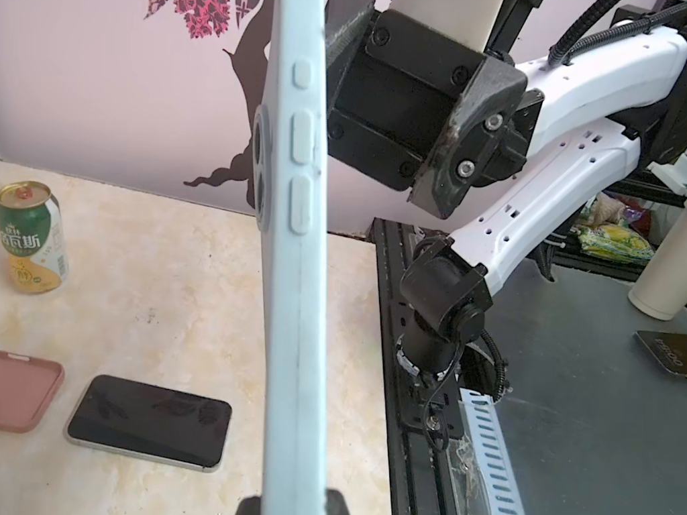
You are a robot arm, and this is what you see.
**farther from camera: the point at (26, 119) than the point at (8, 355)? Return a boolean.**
true

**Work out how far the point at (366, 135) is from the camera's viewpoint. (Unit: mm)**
232 millimetres or so.

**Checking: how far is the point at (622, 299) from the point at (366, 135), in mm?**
I'd say 761 millimetres.

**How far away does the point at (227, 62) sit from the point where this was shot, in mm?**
Around 713 millimetres.

